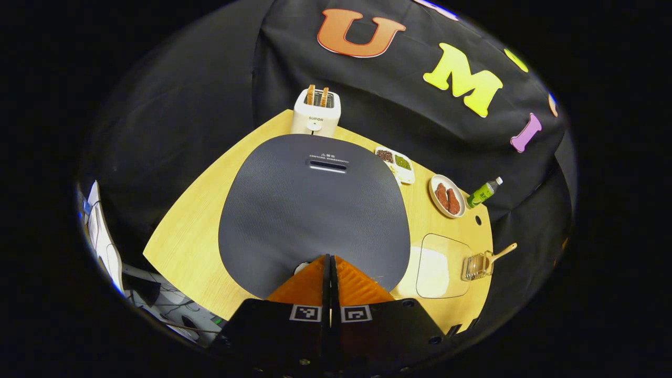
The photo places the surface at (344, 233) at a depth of 158mm.
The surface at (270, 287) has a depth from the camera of 114mm.
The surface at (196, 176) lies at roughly 625mm from the camera.
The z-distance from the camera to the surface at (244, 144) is 418mm.
